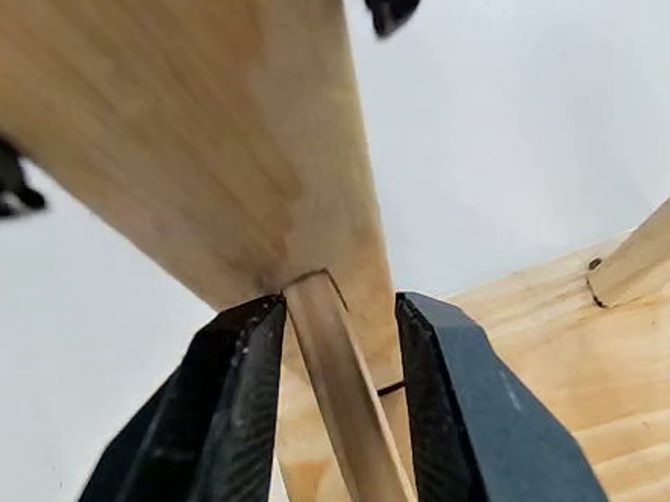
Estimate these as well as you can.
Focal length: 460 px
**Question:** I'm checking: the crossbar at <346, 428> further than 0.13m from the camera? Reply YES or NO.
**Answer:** NO.

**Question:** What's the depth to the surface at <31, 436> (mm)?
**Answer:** Around 224mm.

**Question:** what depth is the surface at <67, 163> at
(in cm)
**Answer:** Around 6cm.

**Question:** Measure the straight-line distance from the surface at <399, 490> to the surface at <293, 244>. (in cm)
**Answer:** Around 6cm.

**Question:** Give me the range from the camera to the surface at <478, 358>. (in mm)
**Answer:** Around 68mm.

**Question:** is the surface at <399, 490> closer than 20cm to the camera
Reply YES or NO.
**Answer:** YES.

